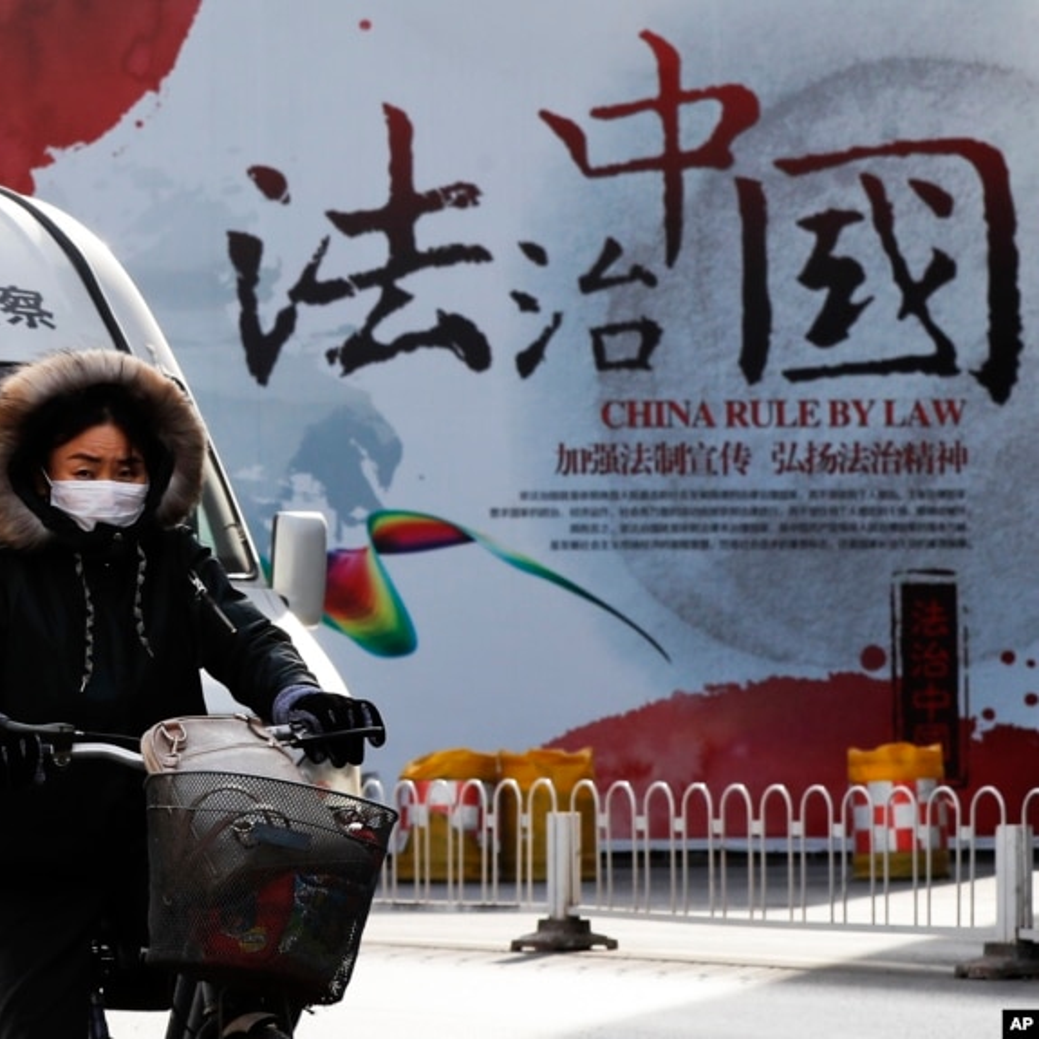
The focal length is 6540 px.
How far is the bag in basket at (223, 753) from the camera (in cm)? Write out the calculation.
Opposite edges: (139, 746), (292, 753)
Actual size ~ 23.3 cm
Size in pixels = sqrt((292 - 139)**2 + (753 - 746)**2) = 153 px
Distance from the camera = focal length * actual size / size in pixels = 6540 * 23.3 / 153 = 996.0 cm
